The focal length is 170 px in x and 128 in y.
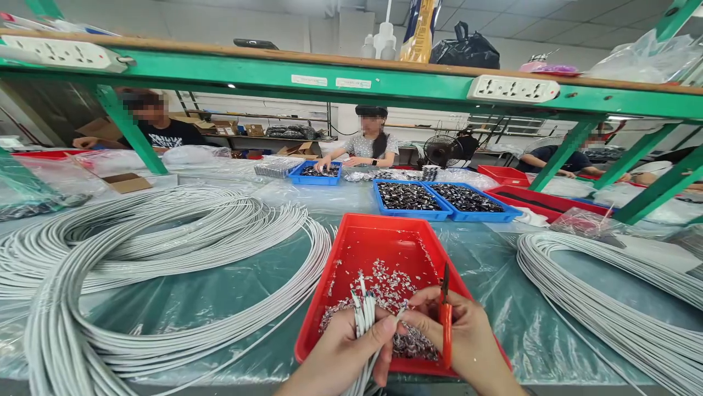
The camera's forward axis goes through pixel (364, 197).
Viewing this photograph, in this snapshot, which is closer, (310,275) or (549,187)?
(310,275)

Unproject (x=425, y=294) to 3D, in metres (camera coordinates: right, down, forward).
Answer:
(0.067, 0.141, 0.187)

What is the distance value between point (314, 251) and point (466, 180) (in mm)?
860

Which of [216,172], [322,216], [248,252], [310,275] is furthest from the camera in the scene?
[216,172]

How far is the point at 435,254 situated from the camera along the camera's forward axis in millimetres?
391

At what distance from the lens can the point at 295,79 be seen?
359mm

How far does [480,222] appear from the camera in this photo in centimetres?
62.3

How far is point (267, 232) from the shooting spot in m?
0.474

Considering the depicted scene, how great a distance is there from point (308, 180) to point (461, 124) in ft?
10.501

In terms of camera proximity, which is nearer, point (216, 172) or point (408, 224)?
point (408, 224)

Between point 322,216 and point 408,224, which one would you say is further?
point 322,216

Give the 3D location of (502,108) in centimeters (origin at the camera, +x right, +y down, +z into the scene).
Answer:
(44.9, -37.9, 55.7)

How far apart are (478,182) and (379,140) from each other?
2.340 feet

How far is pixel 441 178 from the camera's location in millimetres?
1000

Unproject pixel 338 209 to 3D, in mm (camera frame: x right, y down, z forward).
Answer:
(-99, 63, 634)

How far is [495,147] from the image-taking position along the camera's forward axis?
300.1 centimetres

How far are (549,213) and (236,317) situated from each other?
0.995m

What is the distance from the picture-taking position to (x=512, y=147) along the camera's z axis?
2881 mm

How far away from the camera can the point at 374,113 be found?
1.020m

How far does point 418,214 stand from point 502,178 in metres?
0.888

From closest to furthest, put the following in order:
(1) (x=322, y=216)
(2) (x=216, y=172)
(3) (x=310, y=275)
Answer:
(3) (x=310, y=275)
(1) (x=322, y=216)
(2) (x=216, y=172)

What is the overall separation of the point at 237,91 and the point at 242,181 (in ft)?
1.523

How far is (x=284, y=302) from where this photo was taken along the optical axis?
0.292 metres
